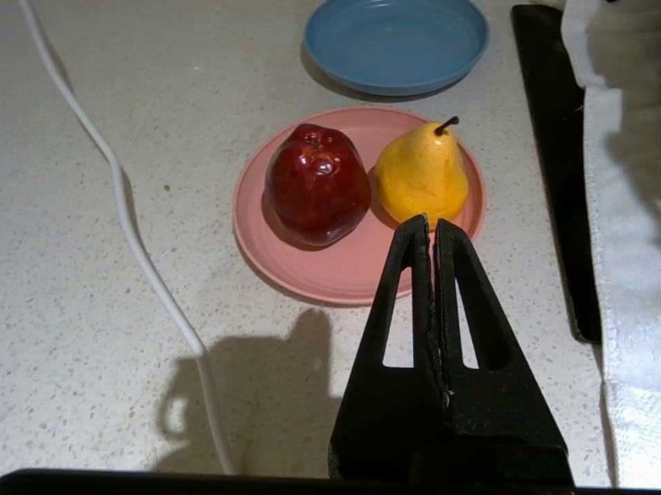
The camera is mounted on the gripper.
Tracing a straight line with your finger from the red apple at (317, 190) toward the yellow pear at (418, 170), do you move left or right? Format: JSON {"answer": "right"}
Does nudging the yellow pear at (418, 170) toward the left edge of the picture mean closing in on the red apple at (317, 190) sideways? Format: JSON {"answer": "yes"}
